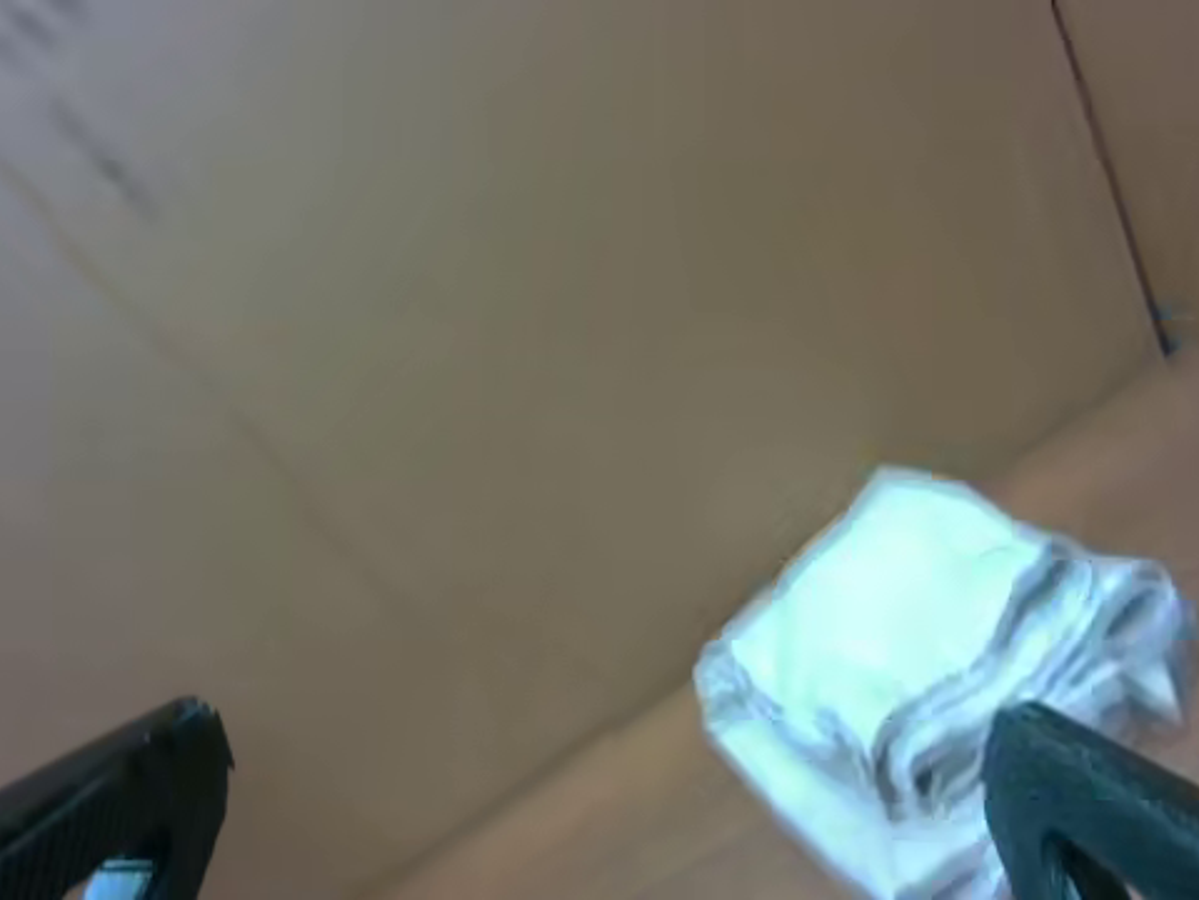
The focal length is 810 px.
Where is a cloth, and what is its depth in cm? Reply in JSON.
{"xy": [942, 613], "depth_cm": 53.5}
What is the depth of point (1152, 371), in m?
0.701
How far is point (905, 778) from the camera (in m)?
0.459
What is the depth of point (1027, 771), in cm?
8.6
